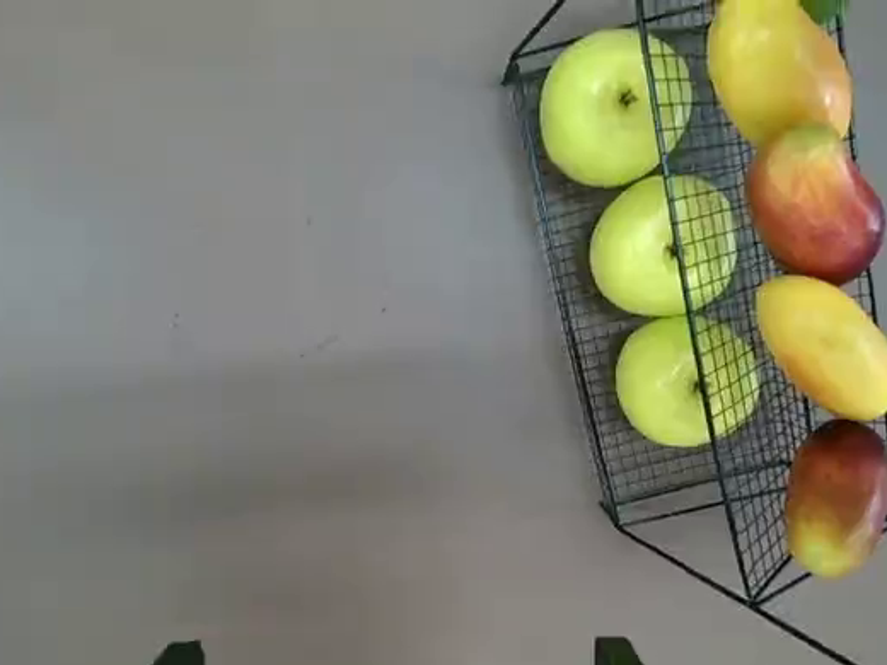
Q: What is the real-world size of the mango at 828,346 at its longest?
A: 11 centimeters.
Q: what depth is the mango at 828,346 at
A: 39 centimeters.
